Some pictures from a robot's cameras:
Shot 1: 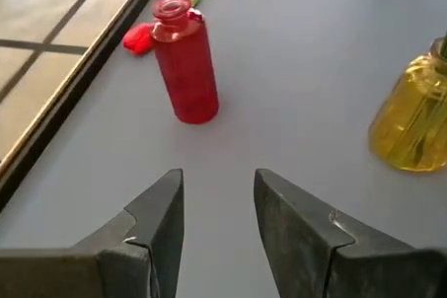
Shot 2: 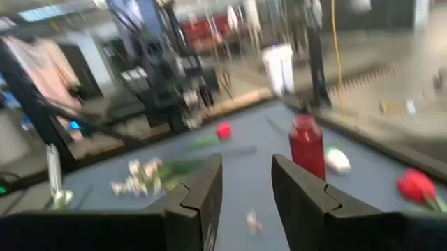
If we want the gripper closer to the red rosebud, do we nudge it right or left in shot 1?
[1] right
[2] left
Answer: 2
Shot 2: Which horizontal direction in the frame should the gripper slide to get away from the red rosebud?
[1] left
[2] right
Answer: 1
